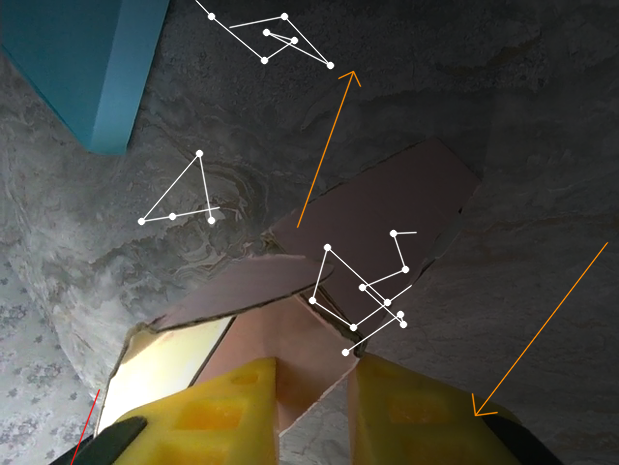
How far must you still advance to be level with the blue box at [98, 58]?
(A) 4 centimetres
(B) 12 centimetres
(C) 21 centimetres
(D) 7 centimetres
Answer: C
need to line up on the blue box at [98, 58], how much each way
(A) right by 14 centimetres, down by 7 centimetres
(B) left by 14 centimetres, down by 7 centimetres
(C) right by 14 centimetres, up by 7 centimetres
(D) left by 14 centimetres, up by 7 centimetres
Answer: D
